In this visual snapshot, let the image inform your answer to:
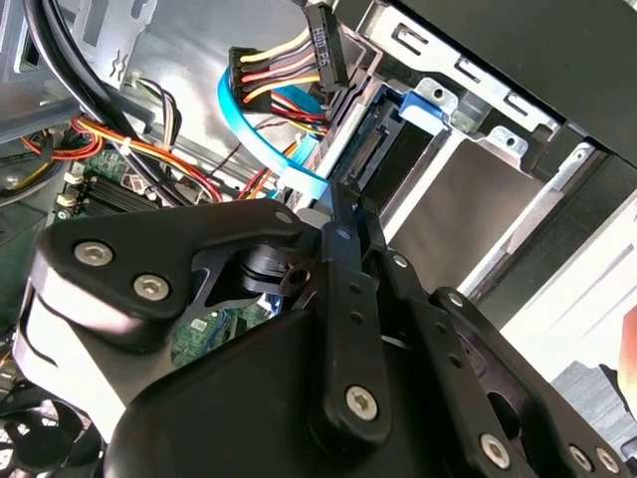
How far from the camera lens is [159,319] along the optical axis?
6.8 cm

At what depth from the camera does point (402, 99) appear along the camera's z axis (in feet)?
0.494

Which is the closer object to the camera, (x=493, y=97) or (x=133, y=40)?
(x=493, y=97)

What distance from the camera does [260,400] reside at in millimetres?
65

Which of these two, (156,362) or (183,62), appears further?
(183,62)

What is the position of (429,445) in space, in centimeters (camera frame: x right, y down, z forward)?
(2.0, 3.7, 7.0)

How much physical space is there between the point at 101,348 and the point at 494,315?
157 millimetres

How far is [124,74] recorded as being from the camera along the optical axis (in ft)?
0.755

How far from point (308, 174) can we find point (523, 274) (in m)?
0.099

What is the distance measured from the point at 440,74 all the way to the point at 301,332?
0.367ft

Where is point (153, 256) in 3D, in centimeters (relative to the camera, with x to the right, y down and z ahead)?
(-3.2, 0.4, 7.8)

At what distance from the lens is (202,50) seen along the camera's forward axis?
0.281 metres

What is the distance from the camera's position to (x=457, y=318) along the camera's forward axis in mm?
109

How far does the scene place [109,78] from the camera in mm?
234

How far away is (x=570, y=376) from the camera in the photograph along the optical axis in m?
1.606

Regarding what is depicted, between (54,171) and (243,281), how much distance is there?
0.863 feet

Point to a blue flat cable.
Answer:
[260,139]

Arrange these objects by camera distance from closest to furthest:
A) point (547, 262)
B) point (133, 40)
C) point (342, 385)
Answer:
point (342, 385) < point (547, 262) < point (133, 40)
